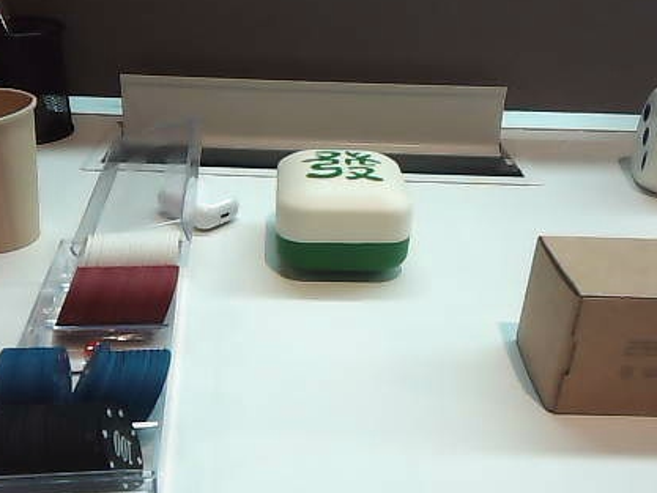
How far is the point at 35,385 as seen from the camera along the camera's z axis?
0.298 metres

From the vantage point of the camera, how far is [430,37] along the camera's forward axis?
710 millimetres

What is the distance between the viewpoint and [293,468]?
12.32 inches

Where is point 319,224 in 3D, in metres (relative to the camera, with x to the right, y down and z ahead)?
(-0.006, -0.014, 0.441)

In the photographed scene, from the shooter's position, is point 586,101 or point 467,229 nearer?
point 467,229

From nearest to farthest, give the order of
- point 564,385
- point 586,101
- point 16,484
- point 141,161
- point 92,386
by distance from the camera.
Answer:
point 16,484
point 92,386
point 564,385
point 141,161
point 586,101

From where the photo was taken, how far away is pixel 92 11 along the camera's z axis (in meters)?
0.688

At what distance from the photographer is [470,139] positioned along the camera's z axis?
2.349 feet

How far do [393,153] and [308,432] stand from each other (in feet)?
1.314

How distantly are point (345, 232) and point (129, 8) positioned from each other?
384 millimetres

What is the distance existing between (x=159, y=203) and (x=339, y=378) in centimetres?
24.6

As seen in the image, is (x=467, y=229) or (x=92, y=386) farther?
(x=467, y=229)

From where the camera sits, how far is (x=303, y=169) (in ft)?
1.532

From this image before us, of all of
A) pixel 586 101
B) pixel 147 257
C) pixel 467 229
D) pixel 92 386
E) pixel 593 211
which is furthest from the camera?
pixel 586 101

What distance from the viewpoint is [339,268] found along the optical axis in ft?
1.503

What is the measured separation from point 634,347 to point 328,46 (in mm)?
465

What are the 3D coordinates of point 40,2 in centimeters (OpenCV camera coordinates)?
(-27.4, -23.2, 68.3)

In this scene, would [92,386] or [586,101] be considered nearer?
[92,386]

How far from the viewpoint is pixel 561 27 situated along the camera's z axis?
0.710 metres

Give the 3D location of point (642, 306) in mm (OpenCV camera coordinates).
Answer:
(142, 27, 332)

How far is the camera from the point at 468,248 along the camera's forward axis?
0.514 m

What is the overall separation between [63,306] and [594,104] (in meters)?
0.583

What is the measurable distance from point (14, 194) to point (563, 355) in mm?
349
